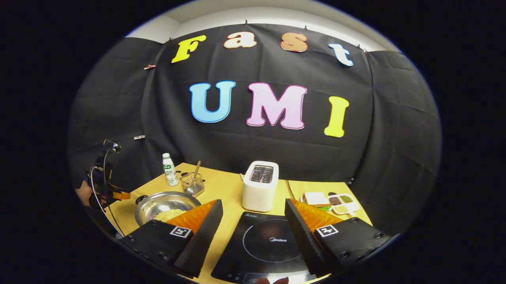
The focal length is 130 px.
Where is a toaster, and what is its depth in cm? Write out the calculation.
Pixel: (259, 185)
Edges: (243, 184), (276, 188)
Apparent size = sqrt((276 - 243)**2 + (188 - 184)**2) = 33 px
Real size ~ 12.2 cm
Depth = focal length * real size / apparent size = 130 * 12.2 / 33 = 48.1 cm
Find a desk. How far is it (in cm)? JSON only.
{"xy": [221, 185], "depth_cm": 69.1}
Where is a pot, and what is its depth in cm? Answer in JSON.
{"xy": [164, 209], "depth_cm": 37.5}
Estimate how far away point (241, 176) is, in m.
0.796
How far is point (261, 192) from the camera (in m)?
0.442
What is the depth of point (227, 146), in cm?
90.3
